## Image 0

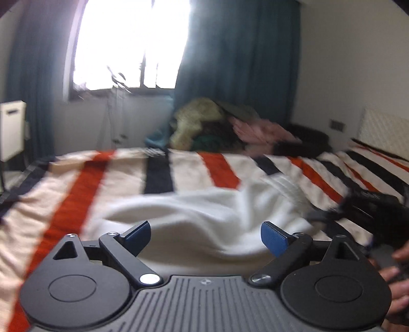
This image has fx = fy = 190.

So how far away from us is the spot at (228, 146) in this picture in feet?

4.3

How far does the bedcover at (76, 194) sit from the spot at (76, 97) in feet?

5.0

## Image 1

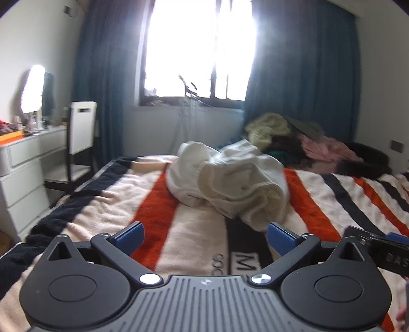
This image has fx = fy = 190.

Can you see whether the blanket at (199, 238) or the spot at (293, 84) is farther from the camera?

spot at (293, 84)

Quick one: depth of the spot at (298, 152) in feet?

4.2

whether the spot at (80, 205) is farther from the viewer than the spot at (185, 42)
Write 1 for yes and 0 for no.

0

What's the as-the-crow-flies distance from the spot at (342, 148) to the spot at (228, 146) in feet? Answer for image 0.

3.4

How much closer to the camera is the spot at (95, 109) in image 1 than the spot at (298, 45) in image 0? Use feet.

1.0

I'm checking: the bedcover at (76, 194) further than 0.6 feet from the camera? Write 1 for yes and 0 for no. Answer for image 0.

1

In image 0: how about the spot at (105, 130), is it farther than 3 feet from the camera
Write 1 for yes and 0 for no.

1

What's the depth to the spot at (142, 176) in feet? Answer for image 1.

1.9

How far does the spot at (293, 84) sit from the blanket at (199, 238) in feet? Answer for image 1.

5.5

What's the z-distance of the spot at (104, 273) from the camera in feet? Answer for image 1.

0.2

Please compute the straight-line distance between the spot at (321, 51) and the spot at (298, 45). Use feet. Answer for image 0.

1.1

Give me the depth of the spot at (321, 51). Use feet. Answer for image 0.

4.5

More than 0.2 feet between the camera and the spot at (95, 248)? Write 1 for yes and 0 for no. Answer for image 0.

1

